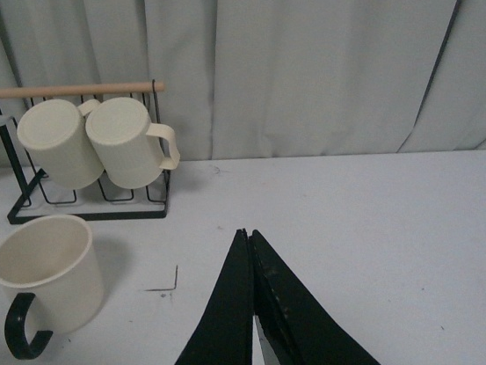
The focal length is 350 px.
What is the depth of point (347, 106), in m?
0.554
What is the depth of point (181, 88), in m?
0.522
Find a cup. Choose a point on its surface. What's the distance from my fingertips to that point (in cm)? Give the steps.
Where the fingertips would meet: at (232, 236), depth ≈ 10.0 cm
Cup: at (45, 264), depth ≈ 38.7 cm
Ahead = object depth − fingertip depth = 38.7 − 10.0 = 28.7 cm
Right of the fingertips ≈ -18.6 cm
Down from the fingertips ≈ 9.5 cm
Straight-line distance = √(ahead² + right² + down²) = √(28.7² + (-18.6)² + 9.5²) = 35.5 cm
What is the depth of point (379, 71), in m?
0.515
